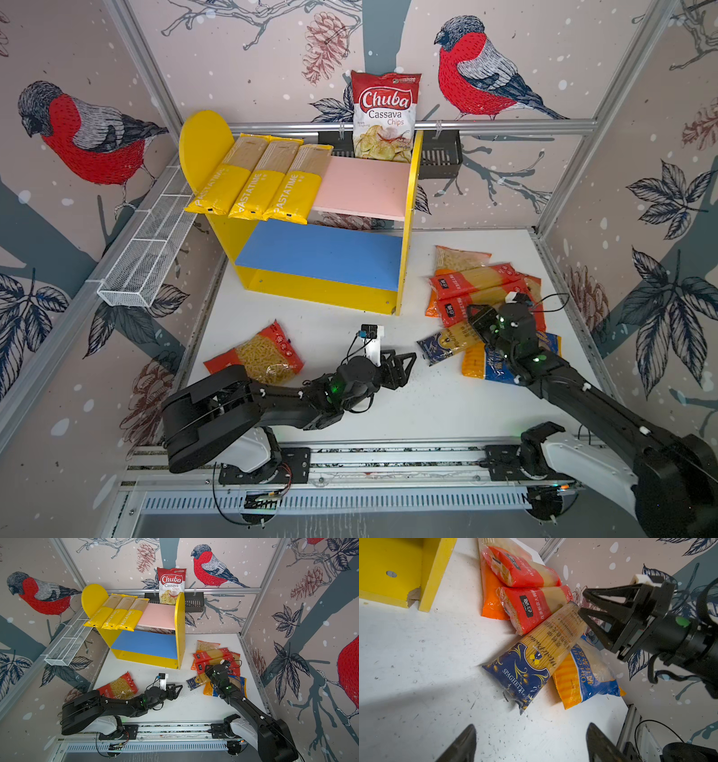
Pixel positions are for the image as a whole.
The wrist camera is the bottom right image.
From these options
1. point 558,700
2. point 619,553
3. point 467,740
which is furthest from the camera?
point 619,553

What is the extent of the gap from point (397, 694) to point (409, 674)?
21mm

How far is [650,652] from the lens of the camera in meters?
0.216

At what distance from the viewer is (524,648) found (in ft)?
0.789

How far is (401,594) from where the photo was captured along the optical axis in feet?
0.564

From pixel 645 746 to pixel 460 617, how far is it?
59.9cm

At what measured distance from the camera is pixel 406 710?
141 millimetres

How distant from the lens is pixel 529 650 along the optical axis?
0.241 m

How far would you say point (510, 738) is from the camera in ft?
0.665

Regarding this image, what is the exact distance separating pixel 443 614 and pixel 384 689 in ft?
0.374

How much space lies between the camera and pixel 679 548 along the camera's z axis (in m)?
0.468

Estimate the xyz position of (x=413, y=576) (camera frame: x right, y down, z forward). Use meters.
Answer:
(-0.171, -0.094, 0.193)

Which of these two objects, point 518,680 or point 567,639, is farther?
point 567,639

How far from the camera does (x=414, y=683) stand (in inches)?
6.08

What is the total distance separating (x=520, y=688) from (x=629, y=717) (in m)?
0.459

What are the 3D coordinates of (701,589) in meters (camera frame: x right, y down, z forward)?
(0.465, -0.163, 0.454)

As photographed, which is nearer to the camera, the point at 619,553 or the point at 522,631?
the point at 522,631

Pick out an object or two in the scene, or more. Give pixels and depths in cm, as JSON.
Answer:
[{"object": "blue spaghetti pack", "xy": [532, 656], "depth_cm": 24.0}]
